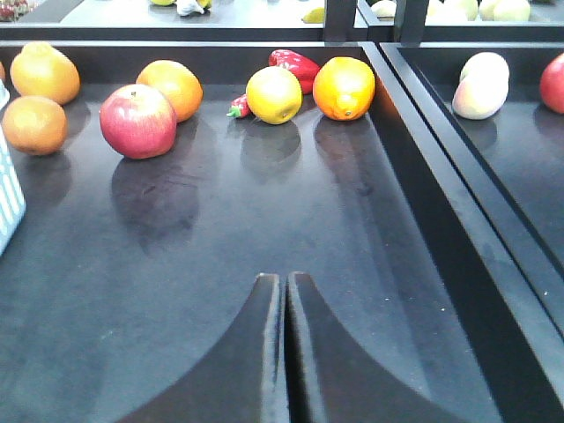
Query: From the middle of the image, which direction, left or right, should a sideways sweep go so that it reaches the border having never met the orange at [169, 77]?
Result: right
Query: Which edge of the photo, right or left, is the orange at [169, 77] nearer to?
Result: left
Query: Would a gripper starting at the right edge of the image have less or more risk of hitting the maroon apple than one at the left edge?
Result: less
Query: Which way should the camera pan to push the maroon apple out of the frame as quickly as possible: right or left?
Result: right
